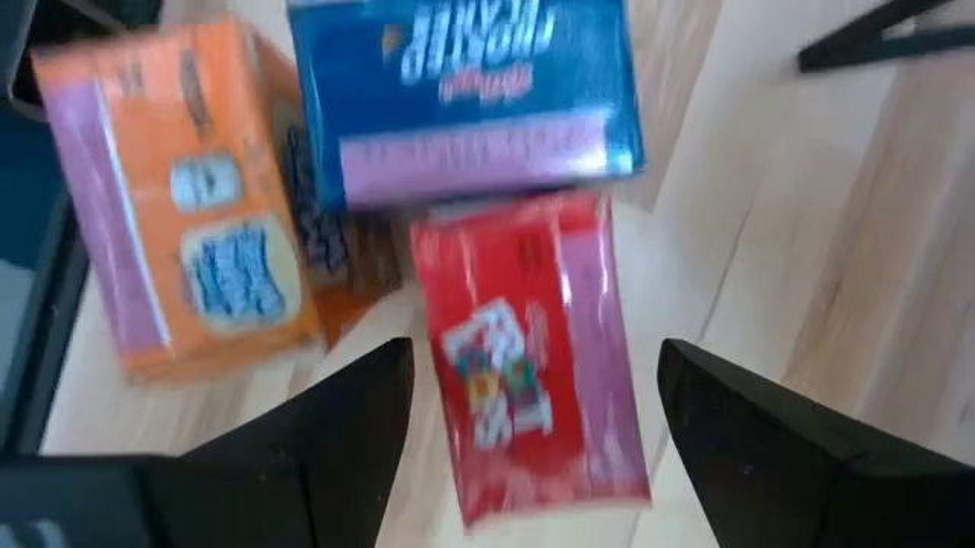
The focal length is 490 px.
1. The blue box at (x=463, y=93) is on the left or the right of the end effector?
Left, no doubt.
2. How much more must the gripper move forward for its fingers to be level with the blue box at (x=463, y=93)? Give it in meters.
Roughly 0.007 m ahead of the tips.
